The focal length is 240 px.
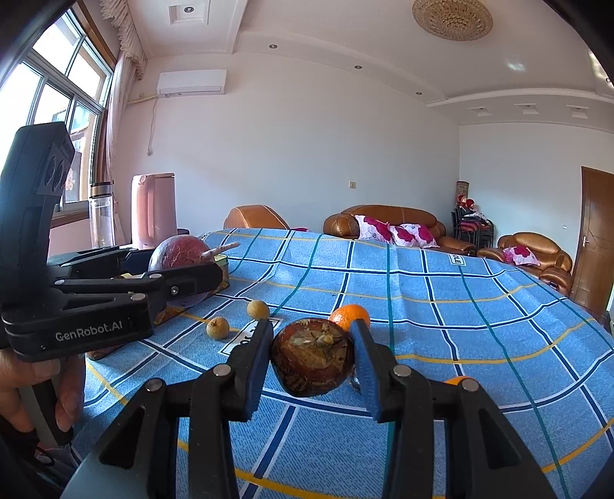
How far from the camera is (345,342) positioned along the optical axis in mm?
106

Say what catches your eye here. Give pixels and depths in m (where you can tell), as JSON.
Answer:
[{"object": "pink appliance", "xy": [153, 209], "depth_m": 0.467}, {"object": "blue checked cloth", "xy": [441, 307], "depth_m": 0.332}, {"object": "clear bottle", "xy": [102, 214]}, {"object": "brown mangosteen", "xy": [313, 357], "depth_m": 0.099}]

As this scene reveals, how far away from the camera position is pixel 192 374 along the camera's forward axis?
184mm

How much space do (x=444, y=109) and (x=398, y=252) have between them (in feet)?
14.13

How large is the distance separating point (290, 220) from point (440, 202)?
2.78 m

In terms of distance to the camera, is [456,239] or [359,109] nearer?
[359,109]

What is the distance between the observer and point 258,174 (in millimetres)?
2503

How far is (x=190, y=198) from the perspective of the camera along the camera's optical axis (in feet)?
7.51

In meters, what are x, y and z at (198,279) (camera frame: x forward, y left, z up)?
(0.132, 0.067, -0.009)

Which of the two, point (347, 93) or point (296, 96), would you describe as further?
point (347, 93)

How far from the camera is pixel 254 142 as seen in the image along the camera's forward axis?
2.37 m

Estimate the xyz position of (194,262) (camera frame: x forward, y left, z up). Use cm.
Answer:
(13.6, 7.3, 0.1)

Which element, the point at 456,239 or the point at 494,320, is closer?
the point at 494,320

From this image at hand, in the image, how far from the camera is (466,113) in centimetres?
282.6

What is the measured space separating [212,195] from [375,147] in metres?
2.26

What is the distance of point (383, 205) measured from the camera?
9.912 ft

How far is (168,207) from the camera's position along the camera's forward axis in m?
0.52

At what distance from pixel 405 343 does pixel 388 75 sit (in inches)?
144.58
